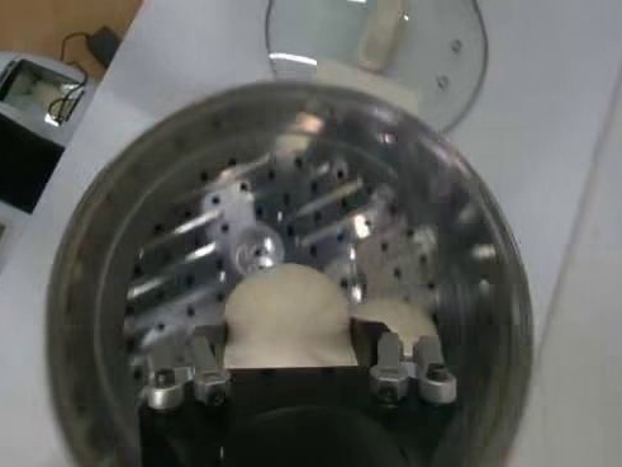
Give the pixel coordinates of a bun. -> column 279, row 314
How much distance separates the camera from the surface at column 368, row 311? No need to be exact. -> 308 mm
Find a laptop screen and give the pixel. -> This image doesn't seem to have a laptop screen in it.
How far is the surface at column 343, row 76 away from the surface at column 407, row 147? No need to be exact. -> 78 mm
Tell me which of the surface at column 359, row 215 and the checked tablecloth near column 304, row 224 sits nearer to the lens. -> I don't see a checked tablecloth.
